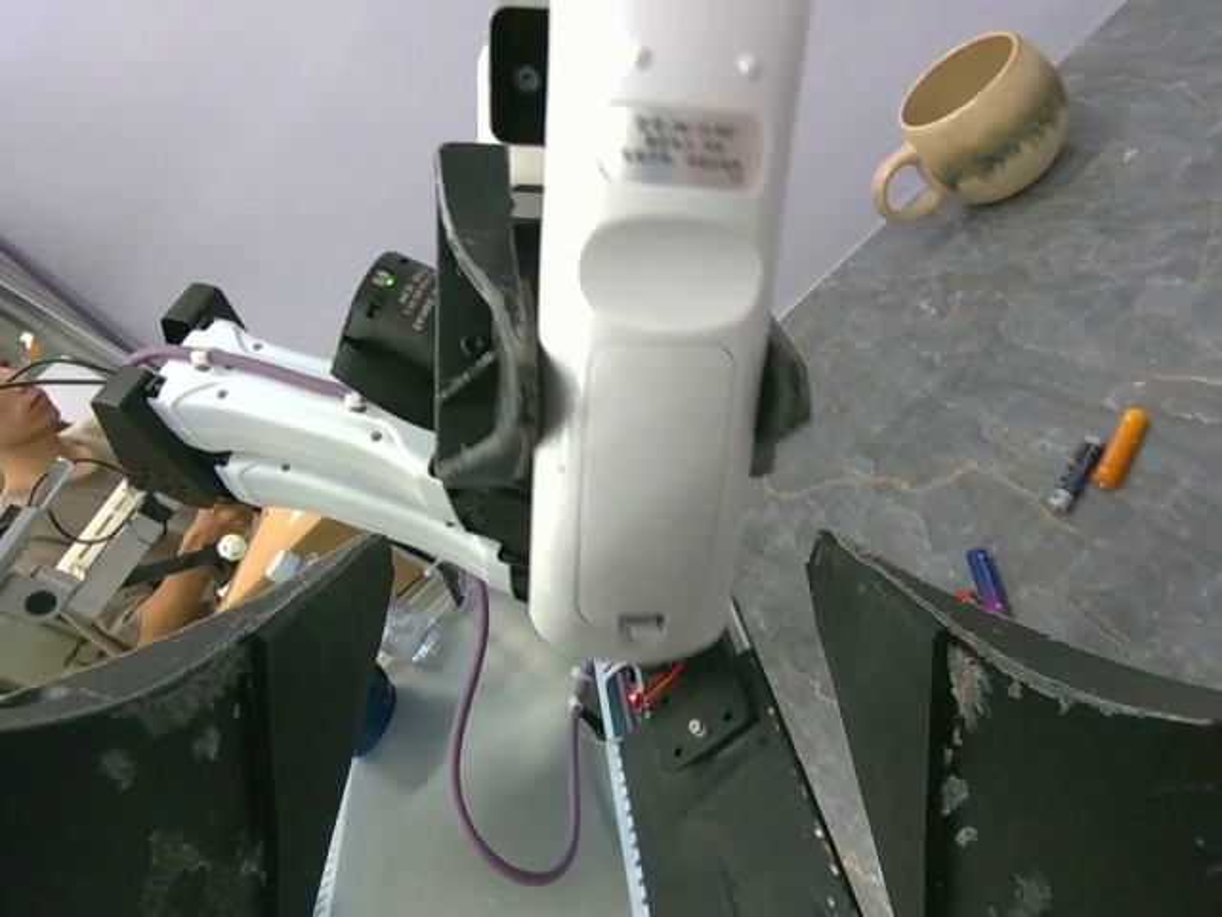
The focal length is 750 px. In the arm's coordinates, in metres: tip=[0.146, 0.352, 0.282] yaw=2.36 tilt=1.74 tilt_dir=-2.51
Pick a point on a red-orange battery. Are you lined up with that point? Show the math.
Red-orange battery: pixel (1117, 457)
Where the gripper would land if lowered straight down: (596, 550)
Error right in the picture: about 0.108 m
Error up in the picture: about 0.175 m
Picture right, in the arm's axes = (cos(yaw), sin(yaw)) = (cos(2.36), sin(2.36)) = (-0.710, 0.704)
Picture up, in the arm's axes = (-sin(yaw), cos(yaw)) = (-0.704, -0.710)
Move = error right * picture right + error up * picture up = 0.108 * (-0.710, 0.704) + 0.175 * (-0.704, -0.710) = (-0.200, -0.048) m
Goal = tip + move = (0.146, 0.352) + (-0.200, -0.048) = (-0.054, 0.304) m
Distance to move = sqrt((-0.200)^2 + (-0.048)^2) = 0.206 m
Lined up (within 0.02 m)? 0.206 >= 0.02, so no
